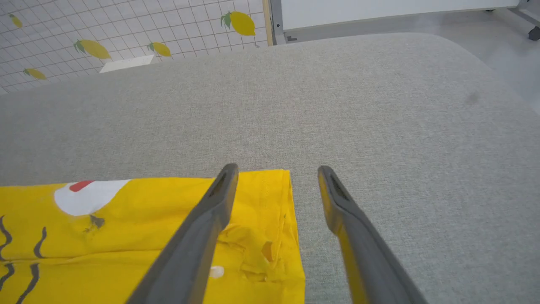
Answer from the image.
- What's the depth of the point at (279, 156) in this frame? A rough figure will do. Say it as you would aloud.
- eight inches
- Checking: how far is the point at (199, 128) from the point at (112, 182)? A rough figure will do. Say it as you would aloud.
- four inches
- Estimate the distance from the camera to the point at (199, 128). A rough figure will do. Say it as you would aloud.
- nine inches
